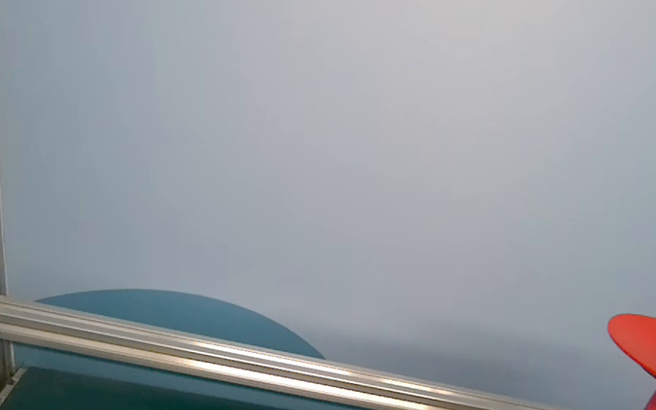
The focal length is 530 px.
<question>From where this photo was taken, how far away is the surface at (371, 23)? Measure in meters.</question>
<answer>about 0.467 meters</answer>
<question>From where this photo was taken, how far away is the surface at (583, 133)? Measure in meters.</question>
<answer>about 0.502 meters</answer>
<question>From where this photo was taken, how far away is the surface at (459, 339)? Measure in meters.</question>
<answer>about 0.572 meters</answer>
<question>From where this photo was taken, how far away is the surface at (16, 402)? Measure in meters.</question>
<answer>about 0.496 meters</answer>
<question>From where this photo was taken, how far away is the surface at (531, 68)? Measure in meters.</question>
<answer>about 0.483 meters</answer>
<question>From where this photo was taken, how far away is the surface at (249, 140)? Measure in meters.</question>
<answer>about 0.495 meters</answer>
